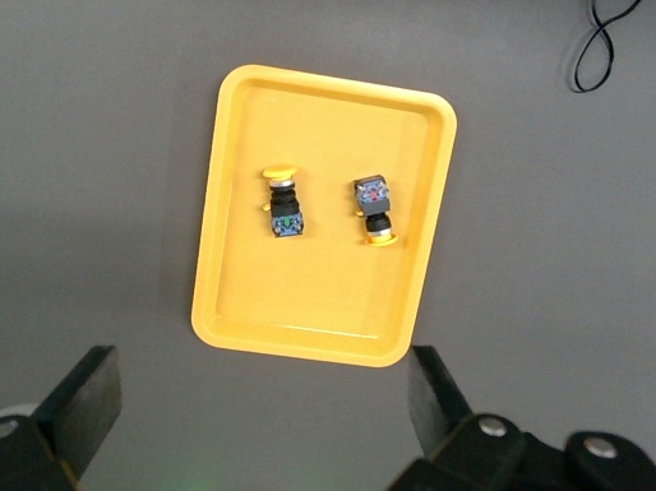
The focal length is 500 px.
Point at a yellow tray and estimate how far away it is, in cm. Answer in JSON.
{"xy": [318, 295], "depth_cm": 61.0}
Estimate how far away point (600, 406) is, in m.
0.648
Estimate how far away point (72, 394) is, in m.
0.121
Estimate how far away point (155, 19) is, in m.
0.547
